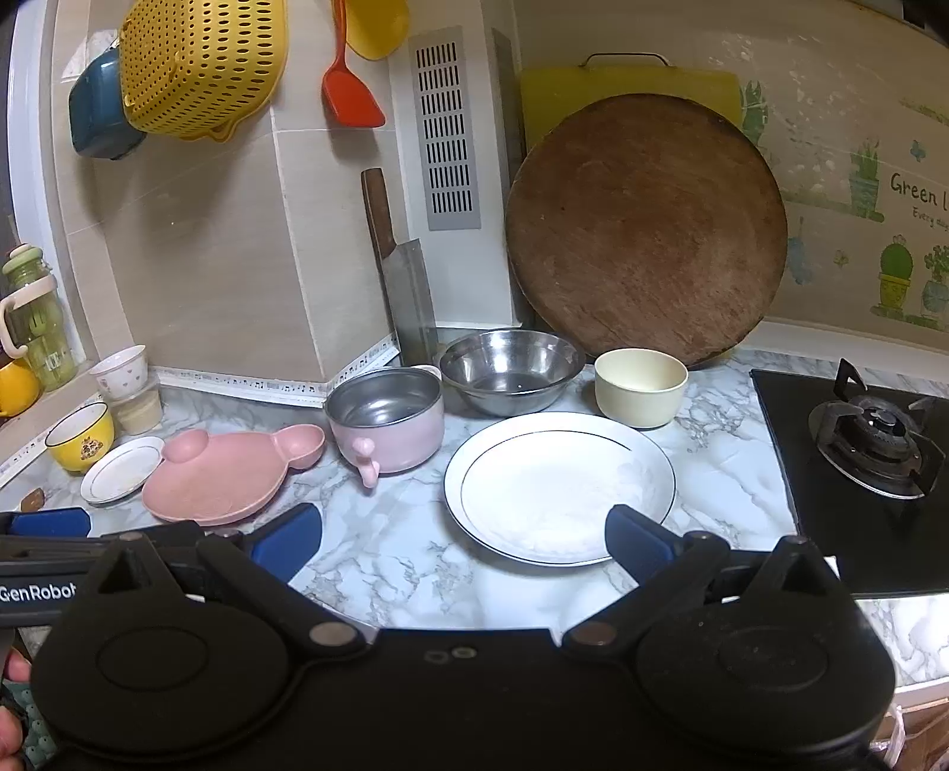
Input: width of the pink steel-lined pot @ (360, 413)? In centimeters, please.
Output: Best guess: 11.3 centimeters.
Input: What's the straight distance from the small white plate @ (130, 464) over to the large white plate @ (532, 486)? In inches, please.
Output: I get 22.3 inches.
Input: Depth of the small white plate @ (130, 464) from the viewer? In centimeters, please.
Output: Roughly 50.8 centimeters from the viewpoint.
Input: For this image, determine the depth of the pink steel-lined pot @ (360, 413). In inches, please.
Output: Looks like 19.3 inches.
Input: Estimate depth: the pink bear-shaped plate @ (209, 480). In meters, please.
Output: About 0.454 meters.
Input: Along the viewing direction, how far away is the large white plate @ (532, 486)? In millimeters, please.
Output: About 406 millimeters from the camera.
